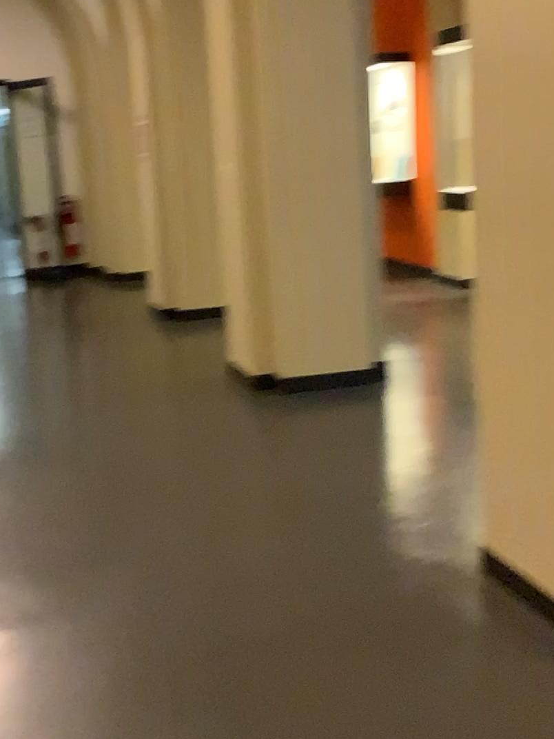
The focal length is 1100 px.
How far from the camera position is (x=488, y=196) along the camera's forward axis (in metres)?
3.39

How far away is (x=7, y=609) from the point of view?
11.3 feet

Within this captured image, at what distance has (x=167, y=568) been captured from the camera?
3.73 m

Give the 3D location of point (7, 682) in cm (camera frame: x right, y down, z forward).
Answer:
(-73, 84, 300)

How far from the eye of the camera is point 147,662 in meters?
3.09

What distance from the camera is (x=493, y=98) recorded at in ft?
10.7

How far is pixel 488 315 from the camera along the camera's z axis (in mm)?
3499

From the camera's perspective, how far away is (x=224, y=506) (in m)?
4.31

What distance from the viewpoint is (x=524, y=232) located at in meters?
3.16

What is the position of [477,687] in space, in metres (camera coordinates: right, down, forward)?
(0.50, 0.80, 2.89)

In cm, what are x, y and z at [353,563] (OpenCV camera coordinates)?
(25, 63, 371)

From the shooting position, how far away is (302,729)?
2.73 meters
